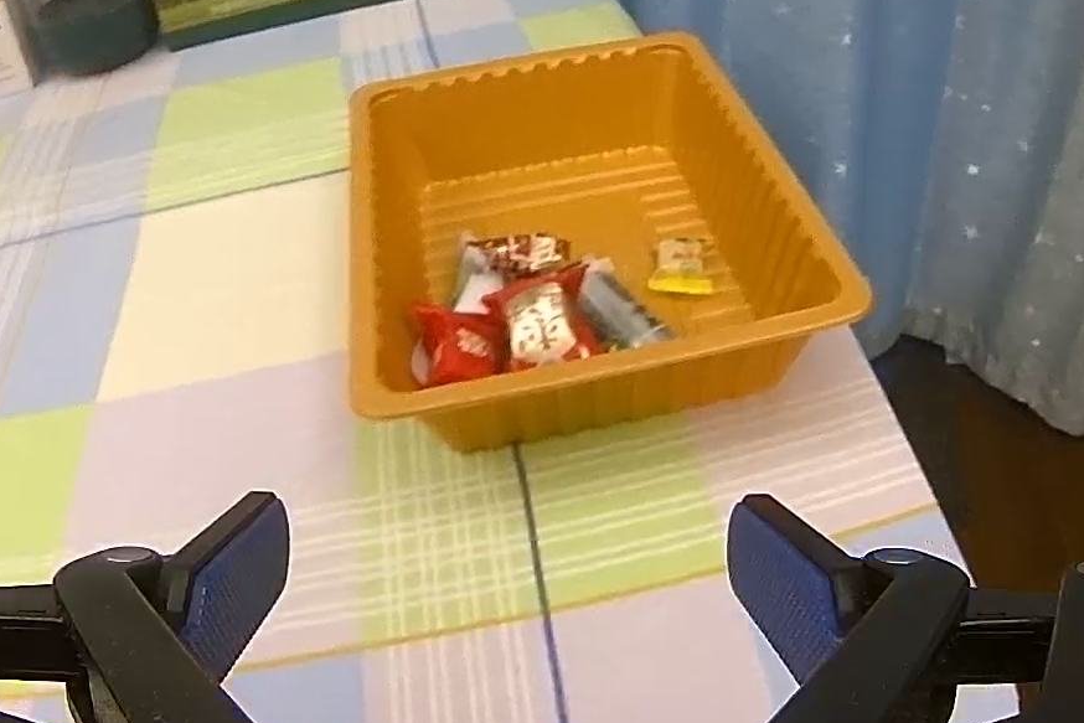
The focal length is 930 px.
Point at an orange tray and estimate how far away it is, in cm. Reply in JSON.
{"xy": [618, 149], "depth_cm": 58.4}
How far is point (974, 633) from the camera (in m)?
0.080
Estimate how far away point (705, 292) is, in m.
0.473
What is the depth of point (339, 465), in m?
0.423
